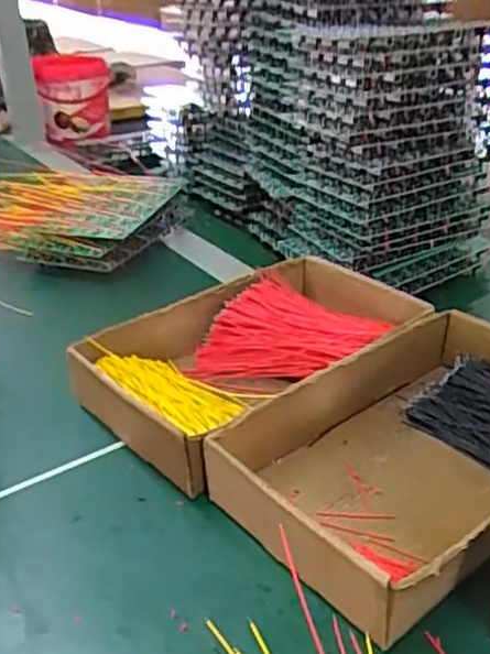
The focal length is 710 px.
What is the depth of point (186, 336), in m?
0.490
